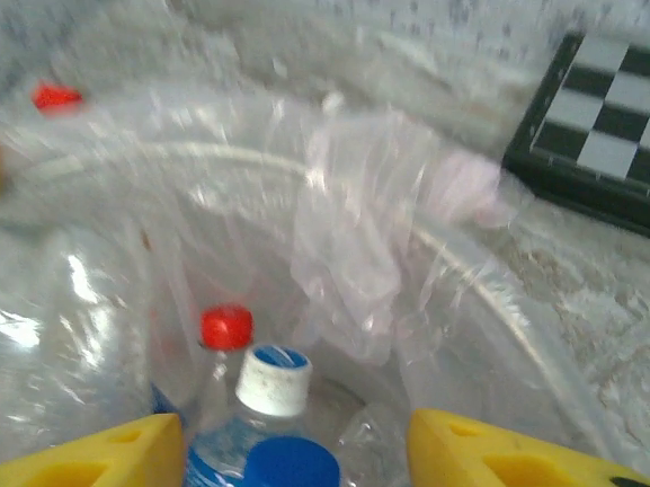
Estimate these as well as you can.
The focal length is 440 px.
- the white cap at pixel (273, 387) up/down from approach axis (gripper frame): 0.053 meters down
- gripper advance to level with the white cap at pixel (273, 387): 0.076 meters
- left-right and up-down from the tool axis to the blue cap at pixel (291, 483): 0.001 meters left, then 0.035 meters down
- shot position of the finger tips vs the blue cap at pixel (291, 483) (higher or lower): higher
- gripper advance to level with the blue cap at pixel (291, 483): 0.016 meters
